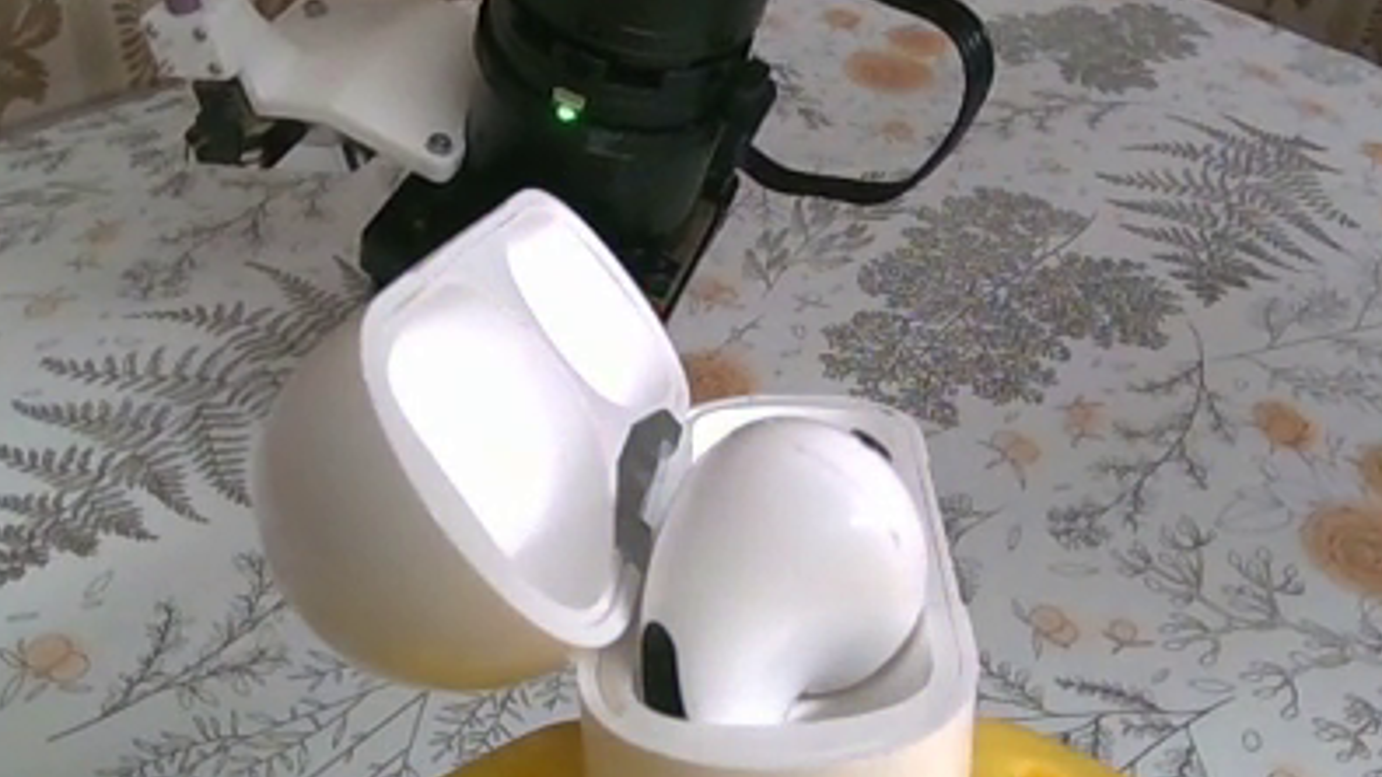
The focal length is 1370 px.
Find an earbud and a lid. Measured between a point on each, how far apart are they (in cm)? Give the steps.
Earbud: pixel (785, 589), depth ≈ 6.9 cm
Lid: pixel (519, 365), depth ≈ 7.5 cm
Difference across the image ≈ 1.8 cm
Depth difference = 7.5 - 6.9 = 0.6 cm
Distance = sqrt(difference across the image^2 + depth difference^2) = sqrt(1.8^2 + 0.6^2) = 1.9 cm
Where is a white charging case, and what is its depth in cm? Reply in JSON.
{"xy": [474, 453], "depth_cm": 6.6}
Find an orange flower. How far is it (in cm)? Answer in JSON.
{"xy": [1369, 554], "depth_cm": 39.4}
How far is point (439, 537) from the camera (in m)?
0.06
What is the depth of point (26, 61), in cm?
53.1
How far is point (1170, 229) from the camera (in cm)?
52.9
